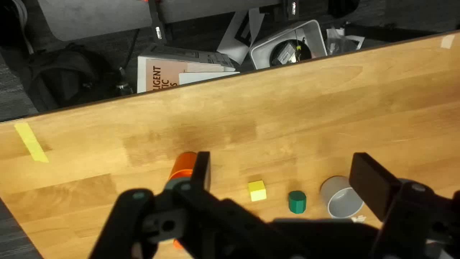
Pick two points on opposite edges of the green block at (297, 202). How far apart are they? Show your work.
Real size: about 5.1 cm
Opposite edges: (297, 190), (297, 213)
Size in pixels = 213 - 190 = 23 px
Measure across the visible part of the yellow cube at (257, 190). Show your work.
Real size: about 4.2 cm
Opposite edges: (255, 181), (259, 200)
Size in pixels = sqrt((259 - 255)^2 + (200 - 181)^2) = 19 px
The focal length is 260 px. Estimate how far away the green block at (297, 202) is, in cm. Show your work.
Distance = focal length * real size / size in pixels = 260 * 5.1 / 23 = 57.7 cm
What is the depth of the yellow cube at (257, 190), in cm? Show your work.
Distance = focal length * real size / size in pixels = 260 * 4.2 / 19 = 57.5 cm
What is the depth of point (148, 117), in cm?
50.8
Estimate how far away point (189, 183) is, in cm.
11.8
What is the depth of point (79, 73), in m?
0.993
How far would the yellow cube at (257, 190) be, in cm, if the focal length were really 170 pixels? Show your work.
Distance = focal length * real size / size in pixels = 170 * 4.2 / 19 = 37.6 cm
